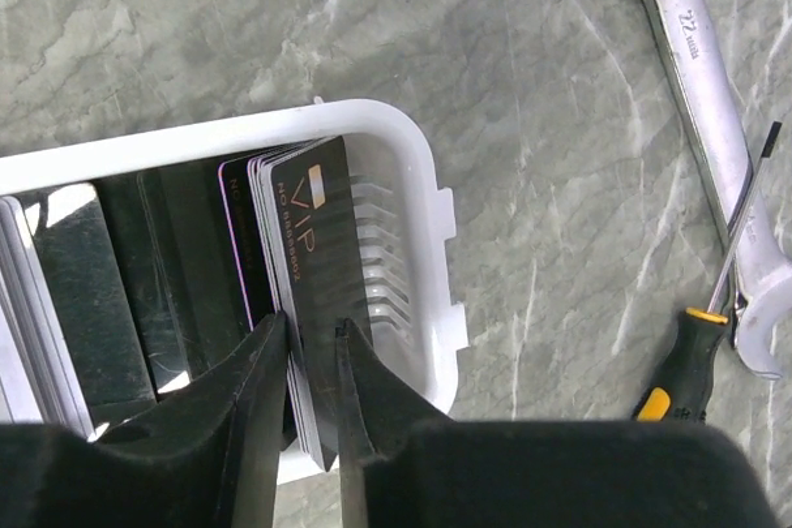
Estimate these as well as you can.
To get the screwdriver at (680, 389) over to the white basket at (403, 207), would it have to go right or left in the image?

left

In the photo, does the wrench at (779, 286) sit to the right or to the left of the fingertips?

right

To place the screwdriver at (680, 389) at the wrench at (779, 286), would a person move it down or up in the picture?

up

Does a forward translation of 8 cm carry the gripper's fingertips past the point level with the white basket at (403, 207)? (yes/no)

yes

